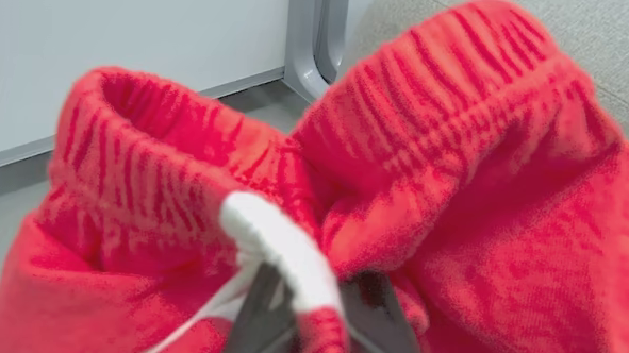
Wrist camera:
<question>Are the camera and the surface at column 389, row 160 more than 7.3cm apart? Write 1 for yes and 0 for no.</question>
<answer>1</answer>
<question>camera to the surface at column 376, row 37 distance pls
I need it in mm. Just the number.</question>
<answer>504</answer>
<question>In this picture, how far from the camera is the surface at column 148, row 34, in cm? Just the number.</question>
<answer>63.9</answer>
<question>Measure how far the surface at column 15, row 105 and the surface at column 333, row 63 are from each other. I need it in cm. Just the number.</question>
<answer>45.4</answer>
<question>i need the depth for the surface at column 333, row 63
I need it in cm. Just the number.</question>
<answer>82.9</answer>
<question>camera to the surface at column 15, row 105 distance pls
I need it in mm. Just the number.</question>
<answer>579</answer>
